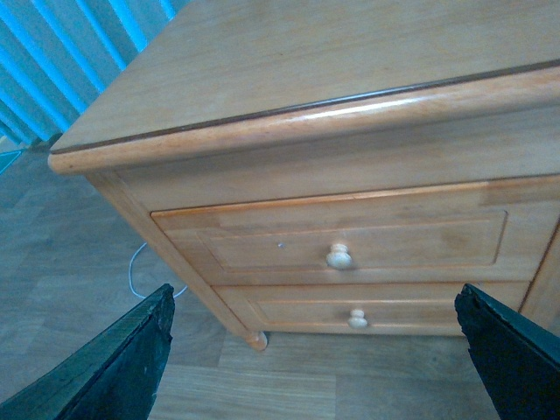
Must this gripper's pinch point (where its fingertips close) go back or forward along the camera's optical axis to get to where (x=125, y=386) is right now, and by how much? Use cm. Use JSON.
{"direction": "back", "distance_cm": 2.7}

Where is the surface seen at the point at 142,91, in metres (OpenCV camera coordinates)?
(-0.138, -0.123, 0.346)

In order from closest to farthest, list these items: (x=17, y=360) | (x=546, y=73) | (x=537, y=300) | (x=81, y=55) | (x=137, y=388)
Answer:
(x=137, y=388) < (x=546, y=73) < (x=537, y=300) < (x=17, y=360) < (x=81, y=55)

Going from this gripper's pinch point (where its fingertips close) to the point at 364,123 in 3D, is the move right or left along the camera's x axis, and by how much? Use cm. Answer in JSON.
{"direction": "right", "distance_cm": 4.7}

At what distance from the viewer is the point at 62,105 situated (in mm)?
1447

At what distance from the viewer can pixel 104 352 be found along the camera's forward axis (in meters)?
0.070

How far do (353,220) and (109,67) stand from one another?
123.3cm

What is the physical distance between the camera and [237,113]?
0.257 metres

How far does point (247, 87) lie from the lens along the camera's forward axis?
0.284 metres

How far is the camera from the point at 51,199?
4.175 ft

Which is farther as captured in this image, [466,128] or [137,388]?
[466,128]

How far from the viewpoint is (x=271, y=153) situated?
27.3 cm

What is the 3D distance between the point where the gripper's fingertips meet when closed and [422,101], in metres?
0.167

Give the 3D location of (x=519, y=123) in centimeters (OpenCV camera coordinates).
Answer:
(15.4, -5.8, 22.2)

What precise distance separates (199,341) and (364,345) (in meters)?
0.329

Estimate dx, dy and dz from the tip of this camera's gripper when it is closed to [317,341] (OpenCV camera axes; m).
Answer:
(0.059, 0.210, 0.534)

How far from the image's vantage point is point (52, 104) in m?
1.451

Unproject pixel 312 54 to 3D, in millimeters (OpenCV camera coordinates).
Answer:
(27, -133, 290)

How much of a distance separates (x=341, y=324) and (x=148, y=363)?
0.449 m

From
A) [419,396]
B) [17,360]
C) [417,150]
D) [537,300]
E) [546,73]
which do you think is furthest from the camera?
[17,360]

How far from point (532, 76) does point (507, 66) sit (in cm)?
1.4

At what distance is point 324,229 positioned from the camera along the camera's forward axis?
334mm

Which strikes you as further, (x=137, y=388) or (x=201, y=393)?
(x=201, y=393)

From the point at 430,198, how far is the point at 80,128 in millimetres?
324

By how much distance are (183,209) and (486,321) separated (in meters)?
0.306

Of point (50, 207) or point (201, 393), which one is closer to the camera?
point (201, 393)

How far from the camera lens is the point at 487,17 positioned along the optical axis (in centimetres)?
24.9
